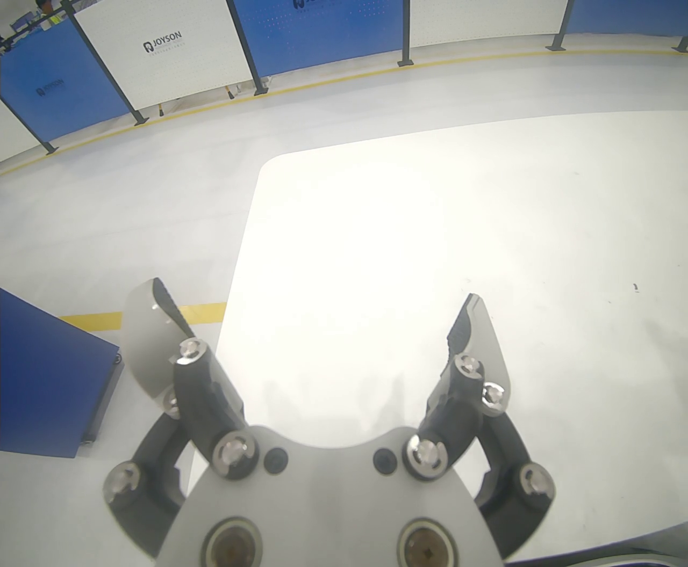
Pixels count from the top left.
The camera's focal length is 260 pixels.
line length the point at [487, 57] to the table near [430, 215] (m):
2.98
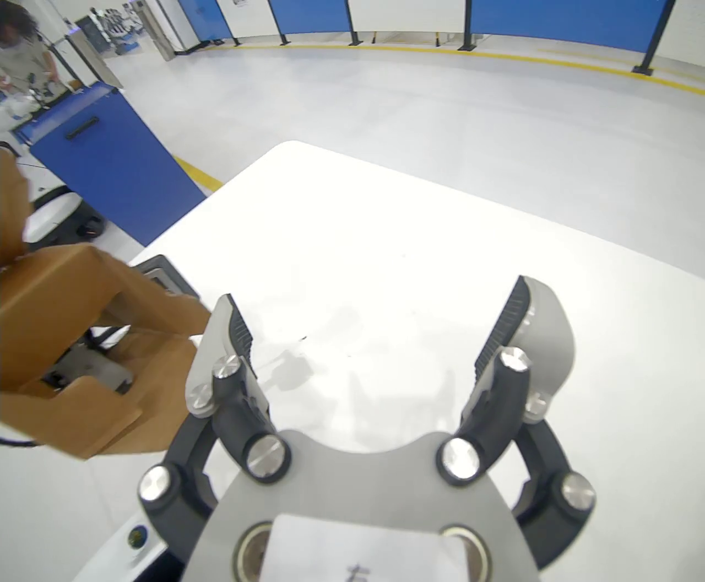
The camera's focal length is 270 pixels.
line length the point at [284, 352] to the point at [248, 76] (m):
4.40
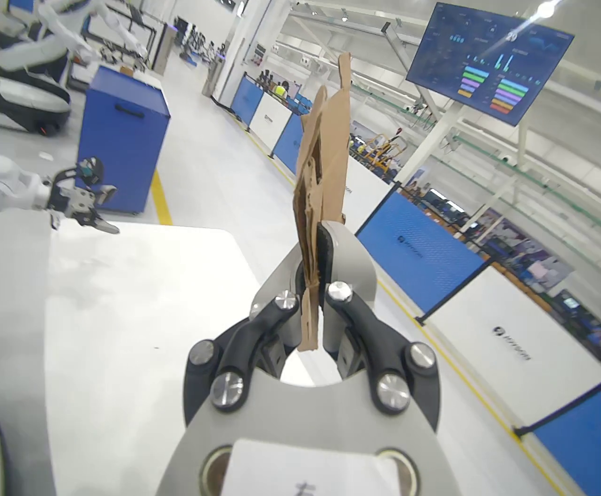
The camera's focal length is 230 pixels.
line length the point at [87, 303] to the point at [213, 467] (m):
0.73
